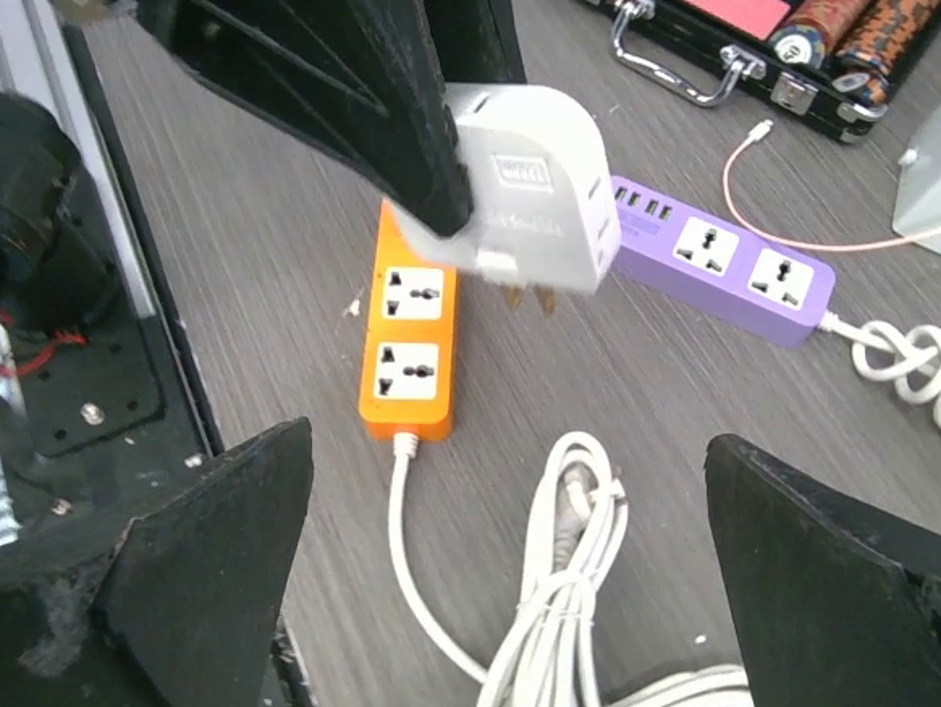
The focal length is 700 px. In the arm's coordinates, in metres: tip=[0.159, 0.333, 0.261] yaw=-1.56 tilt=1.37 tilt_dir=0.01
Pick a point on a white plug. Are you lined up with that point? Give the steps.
White plug: at (537, 240)
Going straight down, the gripper lands at: (503, 615)
Error right in the image ≈ 0.007 m
Error up in the image ≈ 0.058 m
Image right, in the arm's axes = (cos(yaw), sin(yaw)) = (cos(-1.56), sin(-1.56)) = (0.011, -1.000)
Image up, in the arm's axes = (-sin(yaw), cos(yaw)) = (1.000, 0.011)
Move = error right · image right + error up · image up = 0.007 · (0.011, -1.000) + 0.058 · (1.000, 0.011) = (0.058, -0.006) m
New position = tip + move = (0.159, 0.333) + (0.058, -0.006) = (0.217, 0.327) m
Distance to move = √(0.058² + (-0.006)²) = 0.058 m
Lined up (within 0.02 m)? 0.058 ≥ 0.02, so no
